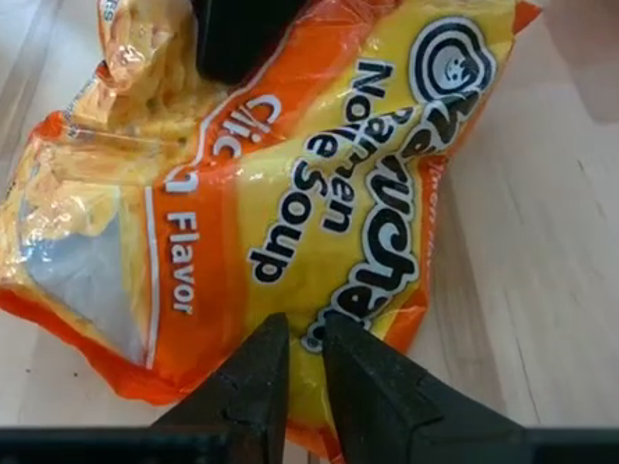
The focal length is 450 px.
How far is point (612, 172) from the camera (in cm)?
12.3
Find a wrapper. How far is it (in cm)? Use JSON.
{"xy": [214, 206], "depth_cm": 9.6}
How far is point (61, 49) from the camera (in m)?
0.220
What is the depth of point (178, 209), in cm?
9.6
